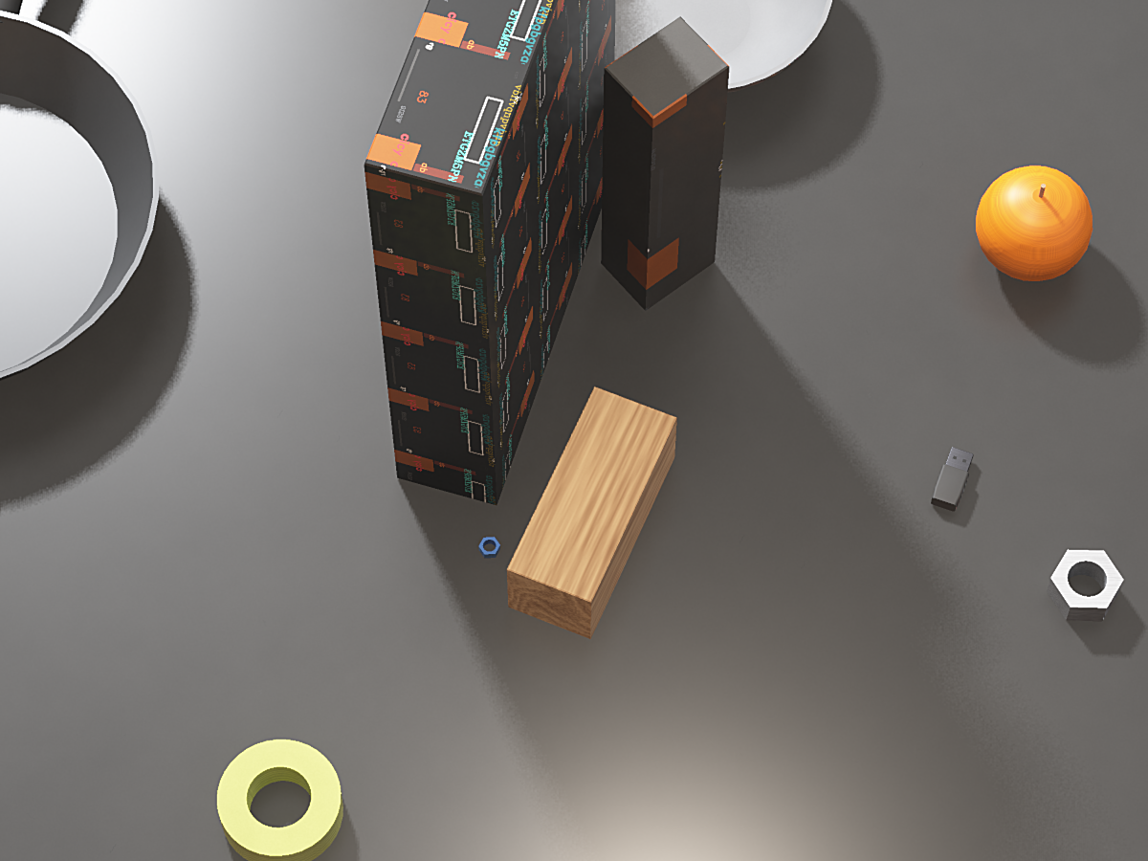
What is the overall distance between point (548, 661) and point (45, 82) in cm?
43.8

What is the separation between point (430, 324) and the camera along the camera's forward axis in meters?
1.562

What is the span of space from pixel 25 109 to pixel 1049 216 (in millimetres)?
565

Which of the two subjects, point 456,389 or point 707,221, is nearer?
point 456,389

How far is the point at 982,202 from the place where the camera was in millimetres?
1755

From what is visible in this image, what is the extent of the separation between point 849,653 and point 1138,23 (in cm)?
42.4

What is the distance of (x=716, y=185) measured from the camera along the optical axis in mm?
1709

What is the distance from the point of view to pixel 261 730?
1.659m

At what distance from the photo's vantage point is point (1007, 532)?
171.0cm

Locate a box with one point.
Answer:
[483,223]

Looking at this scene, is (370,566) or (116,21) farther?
(116,21)

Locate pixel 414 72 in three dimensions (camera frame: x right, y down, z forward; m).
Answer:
(-0.071, -0.160, 1.470)

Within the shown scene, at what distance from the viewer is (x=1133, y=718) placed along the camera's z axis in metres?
1.662

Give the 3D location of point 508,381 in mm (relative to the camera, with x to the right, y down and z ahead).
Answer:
(-33, -25, 1645)

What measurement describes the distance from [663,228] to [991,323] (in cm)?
19.4

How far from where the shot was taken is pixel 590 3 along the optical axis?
1585mm

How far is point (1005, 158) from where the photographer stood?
1.814 m

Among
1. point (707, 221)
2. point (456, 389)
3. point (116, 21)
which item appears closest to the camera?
point (456, 389)
